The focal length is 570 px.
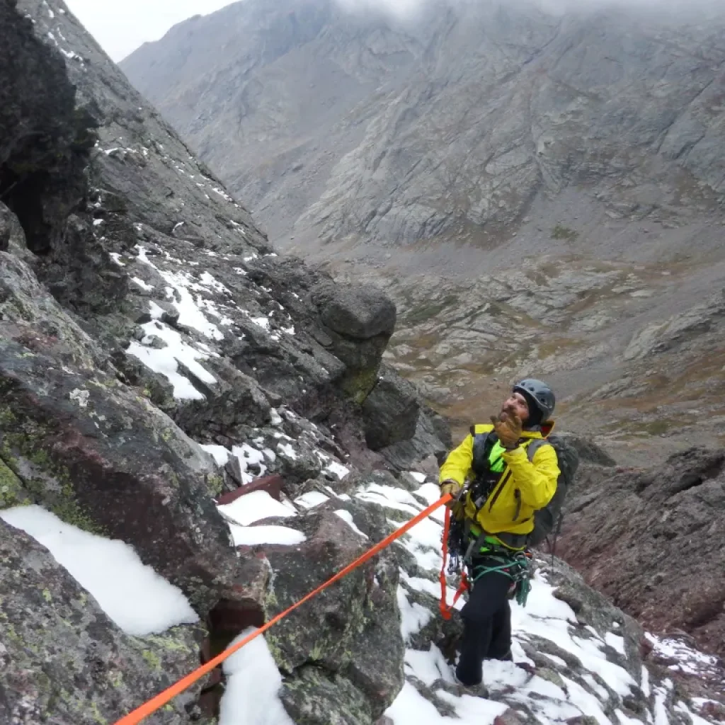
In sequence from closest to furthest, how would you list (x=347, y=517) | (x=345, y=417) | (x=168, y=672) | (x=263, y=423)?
(x=168, y=672) → (x=347, y=517) → (x=263, y=423) → (x=345, y=417)

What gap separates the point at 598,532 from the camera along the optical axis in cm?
2230

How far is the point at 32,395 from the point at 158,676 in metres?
2.26

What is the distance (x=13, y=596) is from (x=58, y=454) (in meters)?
1.23

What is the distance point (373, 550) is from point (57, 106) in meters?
11.5

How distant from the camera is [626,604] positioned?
54.2ft

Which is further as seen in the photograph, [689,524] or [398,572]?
[689,524]

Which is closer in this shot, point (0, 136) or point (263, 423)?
point (0, 136)

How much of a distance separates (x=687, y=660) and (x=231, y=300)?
1602 cm

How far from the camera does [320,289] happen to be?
73.3 feet

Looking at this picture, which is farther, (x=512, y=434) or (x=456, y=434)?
(x=456, y=434)

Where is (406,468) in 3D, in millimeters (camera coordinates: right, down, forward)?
(1820, 4425, 23766)

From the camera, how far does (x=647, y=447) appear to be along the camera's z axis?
168ft

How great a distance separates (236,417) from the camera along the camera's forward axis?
13461mm

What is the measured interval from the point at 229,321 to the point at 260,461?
650 centimetres

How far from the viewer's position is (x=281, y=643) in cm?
479

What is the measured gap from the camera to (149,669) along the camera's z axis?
362 centimetres

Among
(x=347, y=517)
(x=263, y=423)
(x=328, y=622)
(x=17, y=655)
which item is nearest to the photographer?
(x=17, y=655)

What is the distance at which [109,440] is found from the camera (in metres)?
4.50

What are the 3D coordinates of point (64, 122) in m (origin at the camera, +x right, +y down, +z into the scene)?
(-6.26, -5.06, 11.96)

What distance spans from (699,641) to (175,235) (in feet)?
74.0

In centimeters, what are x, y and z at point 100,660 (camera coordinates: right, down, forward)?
(-156, 178, 339)

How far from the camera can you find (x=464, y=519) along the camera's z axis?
22.9 feet
